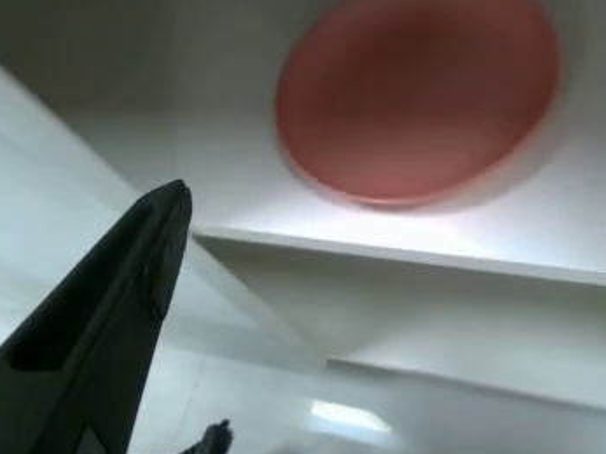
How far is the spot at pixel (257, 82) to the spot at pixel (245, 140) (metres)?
around 0.04 metres
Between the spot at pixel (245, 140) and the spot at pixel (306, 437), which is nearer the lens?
the spot at pixel (245, 140)
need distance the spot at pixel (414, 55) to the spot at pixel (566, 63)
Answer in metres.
around 0.09 metres
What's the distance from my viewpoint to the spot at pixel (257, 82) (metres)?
around 0.37 metres
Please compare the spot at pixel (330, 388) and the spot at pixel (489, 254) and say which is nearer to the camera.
the spot at pixel (489, 254)
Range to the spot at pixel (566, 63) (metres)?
around 0.30 metres
